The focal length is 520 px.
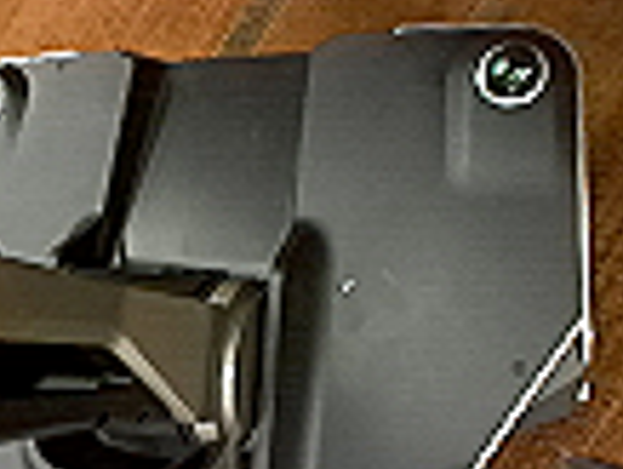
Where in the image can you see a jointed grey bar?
(25,317)

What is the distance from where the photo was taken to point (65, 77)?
0.546m

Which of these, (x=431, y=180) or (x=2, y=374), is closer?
(x=2, y=374)

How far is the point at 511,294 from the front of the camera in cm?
38.6

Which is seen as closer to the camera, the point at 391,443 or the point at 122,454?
the point at 391,443

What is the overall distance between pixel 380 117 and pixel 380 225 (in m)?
0.097

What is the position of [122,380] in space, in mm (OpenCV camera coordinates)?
(-123, 96, 337)

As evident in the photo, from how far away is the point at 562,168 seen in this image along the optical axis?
0.398 m

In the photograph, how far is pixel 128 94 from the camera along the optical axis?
527 mm

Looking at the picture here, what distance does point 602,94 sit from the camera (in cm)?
65.6

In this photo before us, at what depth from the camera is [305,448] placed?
380 mm

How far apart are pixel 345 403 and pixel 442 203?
174mm

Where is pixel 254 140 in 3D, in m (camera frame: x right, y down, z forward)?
(-0.056, -0.092, 0.504)

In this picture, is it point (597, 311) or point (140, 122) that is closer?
point (140, 122)

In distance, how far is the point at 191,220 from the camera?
48.7 cm

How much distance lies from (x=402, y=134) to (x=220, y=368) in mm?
238

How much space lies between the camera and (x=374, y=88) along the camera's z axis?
0.449 metres

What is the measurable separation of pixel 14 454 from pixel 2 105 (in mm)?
346
